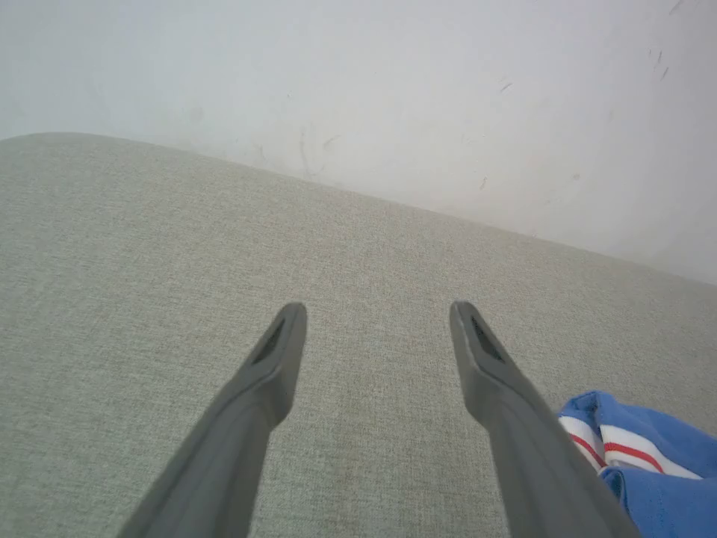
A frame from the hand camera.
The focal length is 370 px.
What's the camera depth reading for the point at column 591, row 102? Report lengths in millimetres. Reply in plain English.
In camera coordinates, the point at column 591, row 102 has a depth of 442 mm.
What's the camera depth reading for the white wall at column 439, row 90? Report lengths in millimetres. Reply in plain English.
In camera coordinates, the white wall at column 439, row 90 has a depth of 461 mm.
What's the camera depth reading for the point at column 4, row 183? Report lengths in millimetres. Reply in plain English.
In camera coordinates, the point at column 4, row 183 has a depth of 315 mm.
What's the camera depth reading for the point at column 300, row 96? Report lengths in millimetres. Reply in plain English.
In camera coordinates, the point at column 300, row 96 has a depth of 492 mm.
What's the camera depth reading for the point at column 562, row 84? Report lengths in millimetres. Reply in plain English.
In camera coordinates, the point at column 562, row 84 has a depth of 435 mm.
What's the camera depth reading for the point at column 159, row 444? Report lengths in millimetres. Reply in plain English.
In camera coordinates, the point at column 159, row 444 has a depth of 173 mm.
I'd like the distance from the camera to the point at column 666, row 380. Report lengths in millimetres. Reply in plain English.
Measured from the camera, the point at column 666, row 380 is 261 mm away.
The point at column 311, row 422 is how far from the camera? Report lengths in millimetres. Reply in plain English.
The point at column 311, row 422 appears at a camera distance of 191 mm.
